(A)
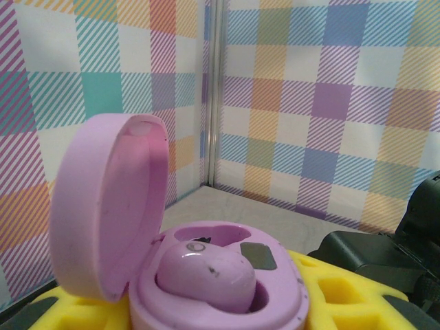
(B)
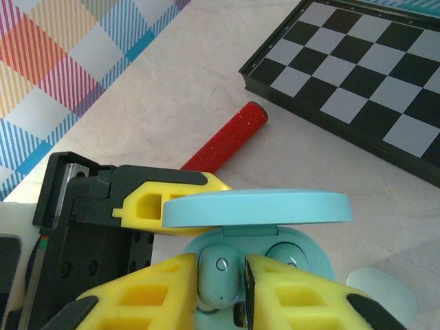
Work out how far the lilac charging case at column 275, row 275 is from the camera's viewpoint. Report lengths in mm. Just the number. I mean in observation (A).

64

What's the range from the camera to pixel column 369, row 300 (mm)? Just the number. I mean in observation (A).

61

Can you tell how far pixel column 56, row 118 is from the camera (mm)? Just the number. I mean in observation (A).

445

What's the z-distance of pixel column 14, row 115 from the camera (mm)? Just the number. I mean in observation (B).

521

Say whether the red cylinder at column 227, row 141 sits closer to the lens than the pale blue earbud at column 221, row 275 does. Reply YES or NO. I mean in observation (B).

NO

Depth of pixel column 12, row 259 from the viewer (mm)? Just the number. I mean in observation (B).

98

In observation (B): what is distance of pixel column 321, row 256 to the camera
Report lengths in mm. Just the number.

97

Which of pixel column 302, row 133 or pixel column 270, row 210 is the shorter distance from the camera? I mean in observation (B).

pixel column 270, row 210

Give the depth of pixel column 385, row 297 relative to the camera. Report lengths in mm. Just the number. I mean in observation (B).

253

